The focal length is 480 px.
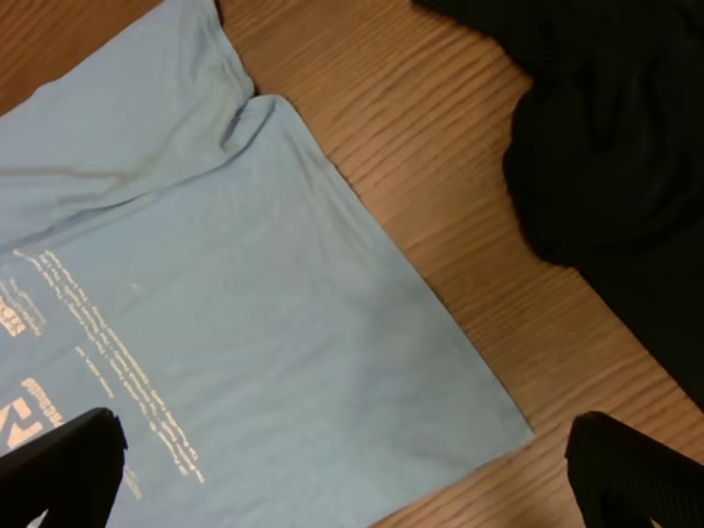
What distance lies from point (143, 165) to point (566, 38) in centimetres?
33.6

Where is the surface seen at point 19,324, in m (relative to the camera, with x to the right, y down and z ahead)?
(-0.300, 0.055, 0.422)

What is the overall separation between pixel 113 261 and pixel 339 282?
198 millimetres

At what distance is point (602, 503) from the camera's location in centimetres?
8.5

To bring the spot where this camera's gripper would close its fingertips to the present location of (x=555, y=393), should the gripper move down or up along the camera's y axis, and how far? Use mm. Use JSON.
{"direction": "down", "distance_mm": 66}

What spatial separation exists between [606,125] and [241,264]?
28.3 centimetres

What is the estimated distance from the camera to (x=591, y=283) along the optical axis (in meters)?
0.36

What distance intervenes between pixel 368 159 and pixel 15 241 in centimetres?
32.3

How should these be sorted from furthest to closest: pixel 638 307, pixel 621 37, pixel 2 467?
pixel 638 307
pixel 621 37
pixel 2 467

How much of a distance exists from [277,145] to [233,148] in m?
0.04

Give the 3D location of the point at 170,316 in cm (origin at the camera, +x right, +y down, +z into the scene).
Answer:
(-15.5, 4.4, 40.4)

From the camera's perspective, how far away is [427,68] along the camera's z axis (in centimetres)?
36.3

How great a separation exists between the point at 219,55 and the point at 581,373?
38.0cm

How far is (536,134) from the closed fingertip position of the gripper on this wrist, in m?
0.27

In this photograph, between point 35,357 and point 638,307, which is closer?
point 638,307

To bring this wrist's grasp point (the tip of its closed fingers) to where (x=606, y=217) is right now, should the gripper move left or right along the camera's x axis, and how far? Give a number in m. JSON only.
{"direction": "right", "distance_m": 0.169}

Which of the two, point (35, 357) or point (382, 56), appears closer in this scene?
point (382, 56)

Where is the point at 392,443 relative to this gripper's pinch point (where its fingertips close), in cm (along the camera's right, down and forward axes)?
(3.4, 11.2, 29.3)

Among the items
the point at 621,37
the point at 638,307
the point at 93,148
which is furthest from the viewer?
the point at 93,148

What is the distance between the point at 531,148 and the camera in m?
0.31

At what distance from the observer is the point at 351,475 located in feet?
1.29

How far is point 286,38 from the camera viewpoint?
37.4 cm

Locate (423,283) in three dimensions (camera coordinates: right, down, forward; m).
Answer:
(0.056, 0.015, 0.375)

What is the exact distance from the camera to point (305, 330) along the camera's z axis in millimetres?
389

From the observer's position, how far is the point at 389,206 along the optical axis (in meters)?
0.37

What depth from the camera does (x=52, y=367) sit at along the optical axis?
0.42 meters

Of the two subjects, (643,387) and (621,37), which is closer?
(621,37)
